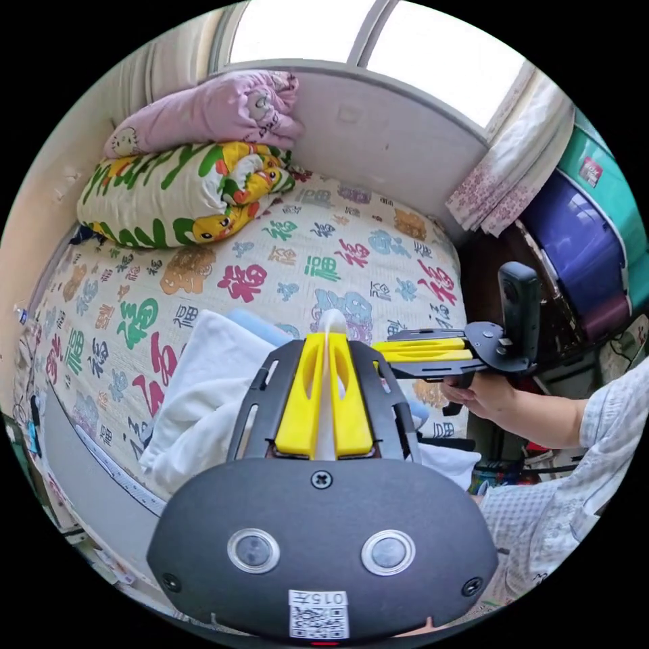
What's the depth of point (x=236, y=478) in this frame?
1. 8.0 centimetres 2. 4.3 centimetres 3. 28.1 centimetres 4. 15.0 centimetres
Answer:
2
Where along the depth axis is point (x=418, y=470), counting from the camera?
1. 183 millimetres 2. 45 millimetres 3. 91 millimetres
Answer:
2
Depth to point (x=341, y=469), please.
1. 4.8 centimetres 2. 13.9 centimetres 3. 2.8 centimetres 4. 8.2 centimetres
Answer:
1
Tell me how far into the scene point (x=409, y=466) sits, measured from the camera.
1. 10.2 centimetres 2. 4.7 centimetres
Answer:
2
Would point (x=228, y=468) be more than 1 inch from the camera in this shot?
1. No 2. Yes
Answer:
2
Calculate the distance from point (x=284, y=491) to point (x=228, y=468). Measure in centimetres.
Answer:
1.9 centimetres
